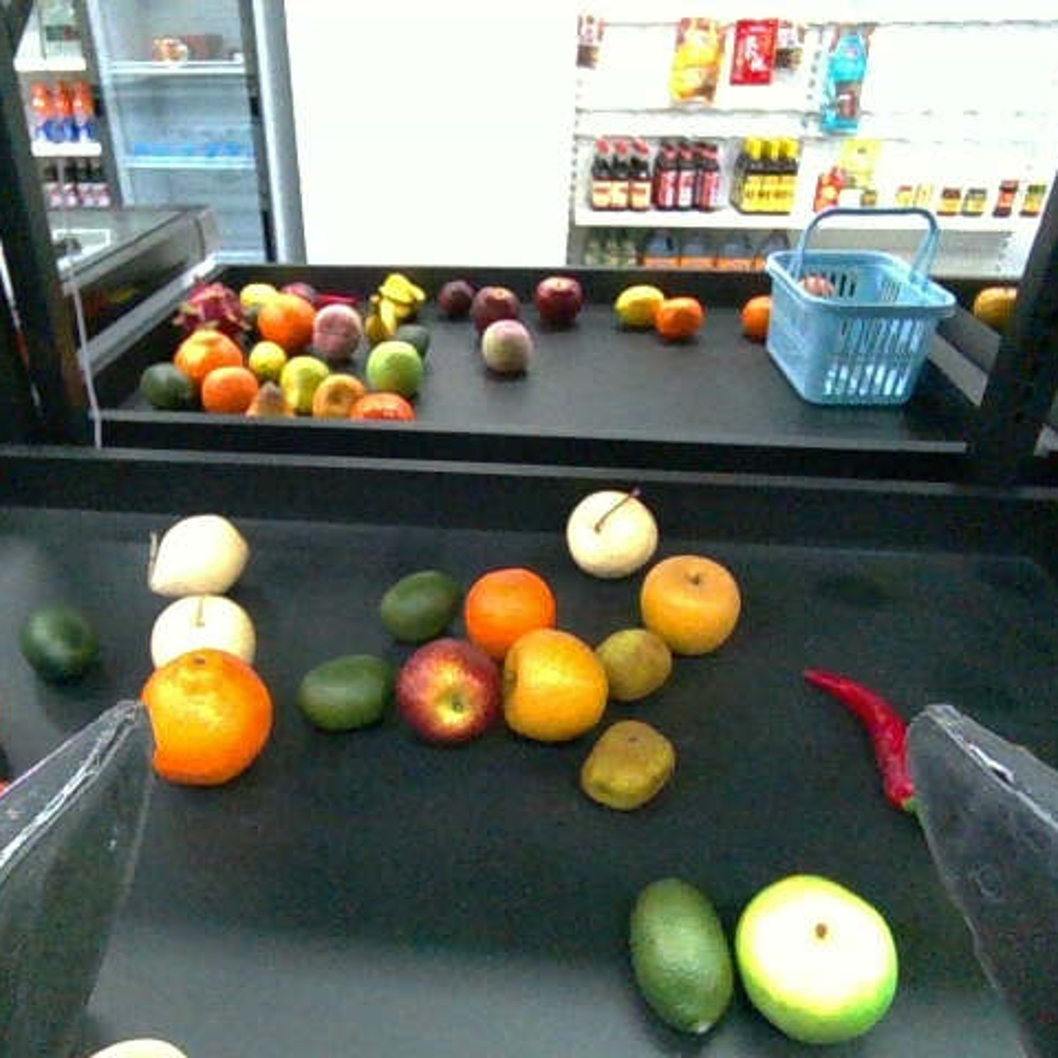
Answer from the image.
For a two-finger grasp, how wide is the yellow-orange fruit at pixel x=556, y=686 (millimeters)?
80 millimeters
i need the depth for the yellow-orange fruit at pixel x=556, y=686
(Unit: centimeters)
66.8 centimeters
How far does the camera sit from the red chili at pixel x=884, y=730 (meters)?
0.668 meters
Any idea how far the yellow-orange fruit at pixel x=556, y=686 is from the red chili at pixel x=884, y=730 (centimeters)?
25.5 centimeters
